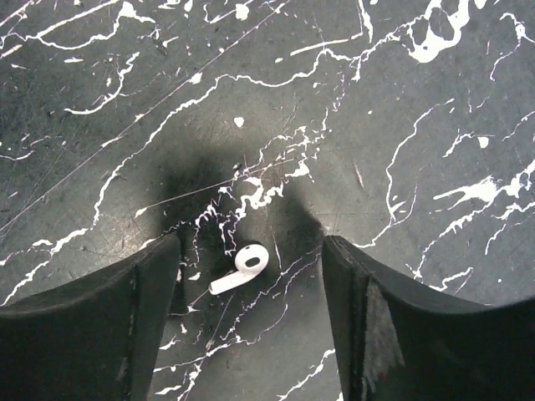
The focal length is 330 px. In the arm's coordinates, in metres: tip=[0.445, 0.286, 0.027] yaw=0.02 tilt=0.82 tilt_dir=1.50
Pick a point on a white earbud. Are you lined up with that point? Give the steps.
White earbud: pixel (252, 259)
Where the gripper would land if it went straight down: (248, 237)
Gap right in the image ≈ 0.002 m
Gap up in the image ≈ -0.009 m
Image right, in the arm's axes = (cos(yaw), sin(yaw)) = (cos(0.02), sin(0.02)) = (1.000, 0.020)
Image up, in the arm's axes = (-sin(yaw), cos(yaw)) = (-0.020, 1.000)
Move = gap right * image right + gap up * image up = 0.002 * (1.000, 0.020) + (-0.009) * (-0.020, 1.000) = (0.002, -0.009) m
Goal = tip + move = (0.445, 0.286) + (0.002, -0.009) = (0.447, 0.277) m
Distance to move = sqrt(0.002^2 + (-0.009)^2) = 0.009 m
Lined up (within 0.02 m)? 0.009 < 0.02, so yes
